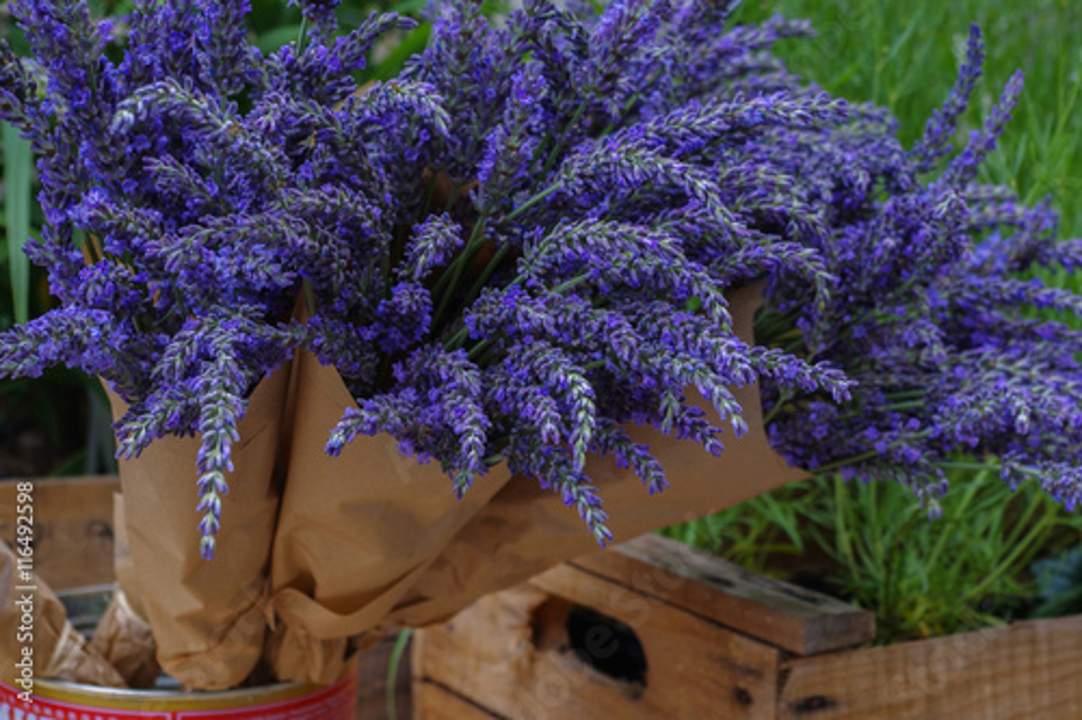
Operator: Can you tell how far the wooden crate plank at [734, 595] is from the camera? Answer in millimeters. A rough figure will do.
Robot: 827 mm.
